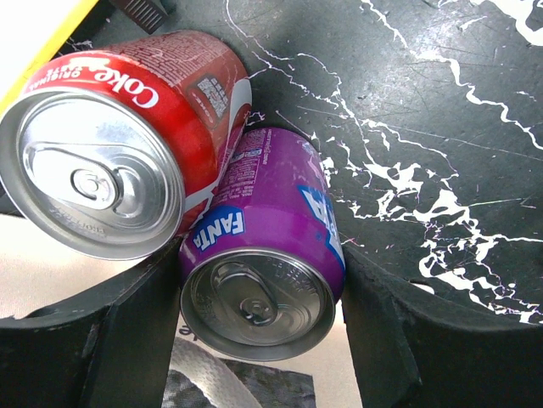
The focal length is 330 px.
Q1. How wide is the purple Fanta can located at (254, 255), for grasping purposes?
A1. A grasp on the purple Fanta can located at (254, 255) requires a jaw opening of about 57 millimeters.

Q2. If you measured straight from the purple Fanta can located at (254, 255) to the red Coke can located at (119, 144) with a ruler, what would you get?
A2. Going straight from the purple Fanta can located at (254, 255) to the red Coke can located at (119, 144) covers 50 millimeters.

